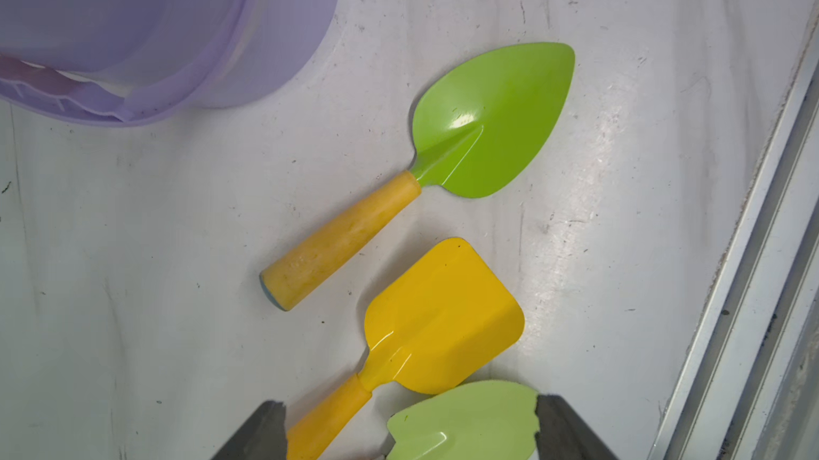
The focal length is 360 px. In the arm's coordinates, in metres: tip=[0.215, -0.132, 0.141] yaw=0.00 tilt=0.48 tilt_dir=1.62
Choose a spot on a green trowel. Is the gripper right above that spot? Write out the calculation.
Green trowel: at (464, 435)
Where the gripper would land: (395, 300)
Offset right in the image ≈ 0.042 m
Offset up in the image ≈ -0.081 m
Image right, in the arm's axes = (cos(yaw), sin(yaw)) = (cos(0.00), sin(0.00)) = (1.000, 0.000)
Image up, in the arm's axes = (-sin(yaw), cos(yaw)) = (0.000, 1.000)
Move = offset right · image right + offset up · image up = 0.042 · (1.000, 0.000) + (-0.081) · (0.000, 1.000) = (0.042, -0.081) m
New position = tip + move = (0.215, -0.132) + (0.042, -0.081) = (0.257, -0.213) m
Length of the move = √(0.042² + (-0.081)²) = 0.091 m
Lined up (within 0.02 m)? 0.091 ≥ 0.02, so no
